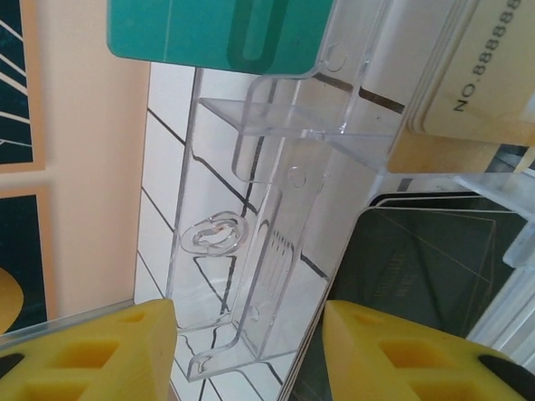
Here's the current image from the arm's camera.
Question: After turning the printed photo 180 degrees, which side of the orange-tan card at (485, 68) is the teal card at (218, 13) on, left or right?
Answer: Right.

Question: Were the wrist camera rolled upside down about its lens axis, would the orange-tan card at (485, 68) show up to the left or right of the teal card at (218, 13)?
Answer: Left.

